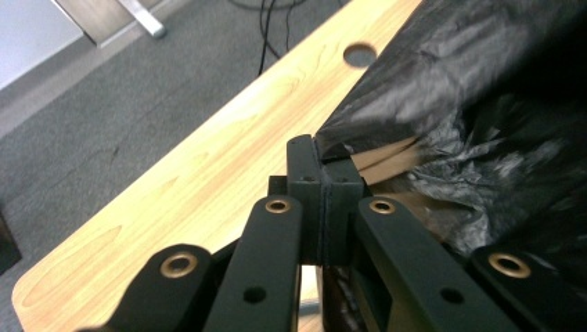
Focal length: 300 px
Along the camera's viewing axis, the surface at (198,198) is 38.4 cm out.
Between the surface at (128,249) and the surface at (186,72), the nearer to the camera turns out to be the surface at (128,249).
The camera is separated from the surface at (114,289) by 35.1 cm.
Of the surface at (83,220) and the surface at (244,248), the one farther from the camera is the surface at (83,220).
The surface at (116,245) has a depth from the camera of 37.2 cm.
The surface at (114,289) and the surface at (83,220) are 91.1 cm apart.
